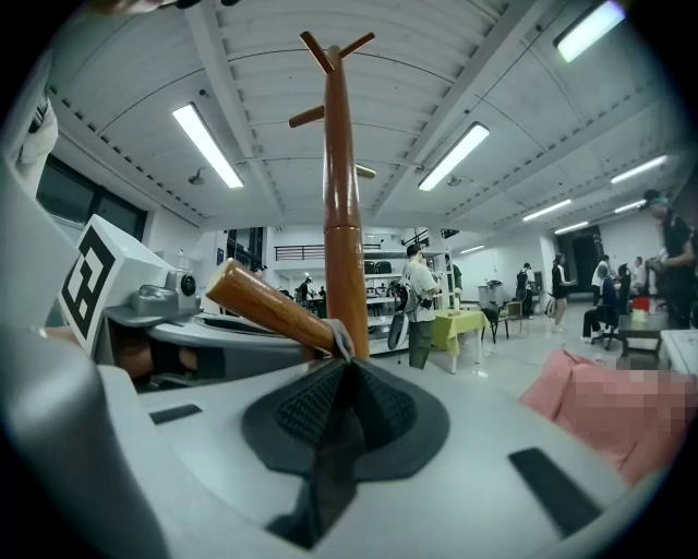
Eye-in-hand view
Query: Point (295, 264) is how far from the coat rack pole at (345, 218)? Report lengths in feet. Reply in plain English.
Result: The direct distance between the coat rack pole at (345, 218) and point (295, 264) works out to 15.2 feet.
Query: What's the camera depth reading for point (443, 304)? Report lengths in feet. Reply in plain English.
Result: The distance from the camera to point (443, 304) is 10.1 feet.
